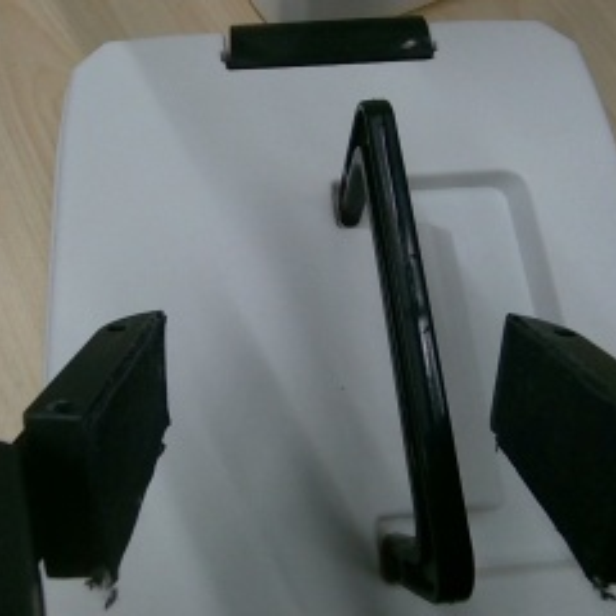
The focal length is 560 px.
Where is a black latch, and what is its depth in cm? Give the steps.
Position in the image: (329, 42)
Opposite edges: (226, 48), (428, 37)
Apparent span = √((428 − 226)² + (48 − 37)²) = 202 px
Physical span ≈ 6.8 cm
Depth = focal length × physical span / apparent span = 560 × 6.8 / 202 = 18.9 cm
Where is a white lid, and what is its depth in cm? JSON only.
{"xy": [222, 257], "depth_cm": 16.0}
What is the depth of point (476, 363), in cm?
15.6
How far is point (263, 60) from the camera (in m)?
0.182
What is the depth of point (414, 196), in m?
0.173
